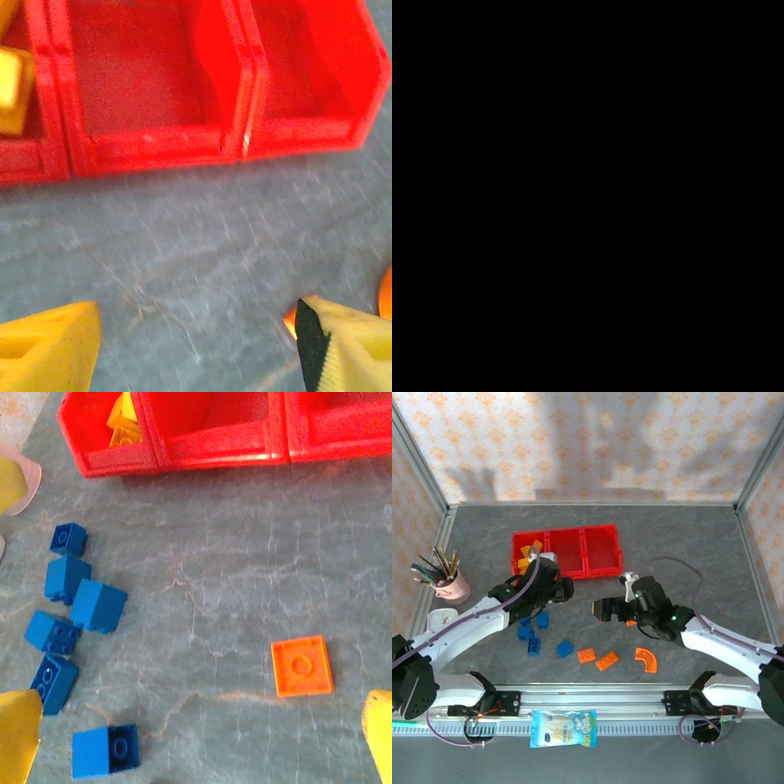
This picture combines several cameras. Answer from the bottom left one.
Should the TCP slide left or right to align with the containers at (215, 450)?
Right
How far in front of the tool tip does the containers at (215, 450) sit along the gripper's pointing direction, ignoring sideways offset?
8.0 inches
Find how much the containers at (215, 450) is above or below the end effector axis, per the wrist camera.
Up: 2.3 inches
